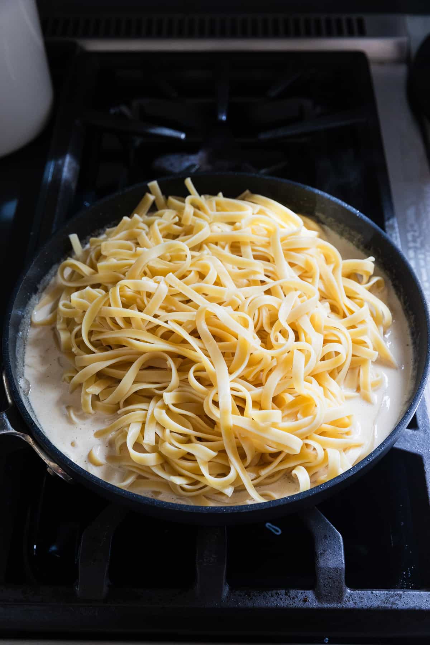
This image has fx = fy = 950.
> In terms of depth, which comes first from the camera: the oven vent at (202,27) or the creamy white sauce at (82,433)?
The creamy white sauce
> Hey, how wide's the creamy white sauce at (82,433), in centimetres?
27 centimetres
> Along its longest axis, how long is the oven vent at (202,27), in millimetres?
320 millimetres
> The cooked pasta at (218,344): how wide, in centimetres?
25 centimetres
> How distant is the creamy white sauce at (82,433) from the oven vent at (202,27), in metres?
0.47 metres
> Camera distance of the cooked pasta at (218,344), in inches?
27 inches
